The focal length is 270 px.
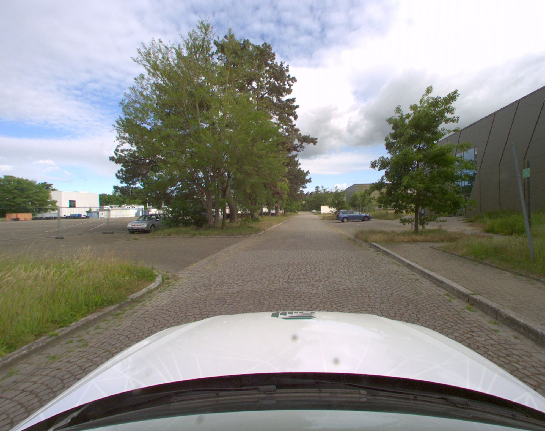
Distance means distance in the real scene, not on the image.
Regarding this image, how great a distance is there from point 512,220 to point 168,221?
21.4 m

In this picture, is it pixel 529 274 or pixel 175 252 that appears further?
pixel 175 252

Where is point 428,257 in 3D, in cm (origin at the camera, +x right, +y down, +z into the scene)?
(461, 123, 762)

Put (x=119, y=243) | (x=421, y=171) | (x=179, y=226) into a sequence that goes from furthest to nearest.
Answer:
(x=179, y=226), (x=119, y=243), (x=421, y=171)

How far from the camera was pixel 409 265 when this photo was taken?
7.07m

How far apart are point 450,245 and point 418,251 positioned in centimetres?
116

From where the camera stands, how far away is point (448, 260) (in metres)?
7.03

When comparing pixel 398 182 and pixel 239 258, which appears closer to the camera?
pixel 239 258

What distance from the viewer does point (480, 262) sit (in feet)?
21.2

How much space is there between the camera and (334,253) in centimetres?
941

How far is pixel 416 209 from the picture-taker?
1314 centimetres

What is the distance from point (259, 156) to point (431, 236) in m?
10.3

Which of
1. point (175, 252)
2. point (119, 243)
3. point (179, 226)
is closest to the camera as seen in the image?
point (175, 252)

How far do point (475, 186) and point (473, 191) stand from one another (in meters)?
0.62

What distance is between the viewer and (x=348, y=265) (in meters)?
7.33

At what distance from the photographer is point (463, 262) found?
674 centimetres

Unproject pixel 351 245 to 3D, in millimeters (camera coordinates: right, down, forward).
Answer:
(3561, 1302, 11745)

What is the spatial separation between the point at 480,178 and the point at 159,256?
30210mm

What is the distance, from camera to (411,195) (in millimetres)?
14084

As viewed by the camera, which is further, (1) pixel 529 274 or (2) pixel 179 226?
(2) pixel 179 226

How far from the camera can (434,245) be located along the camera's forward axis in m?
9.72

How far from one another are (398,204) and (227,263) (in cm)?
980

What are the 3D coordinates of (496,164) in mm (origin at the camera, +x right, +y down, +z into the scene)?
(20955, -4656, 23514)
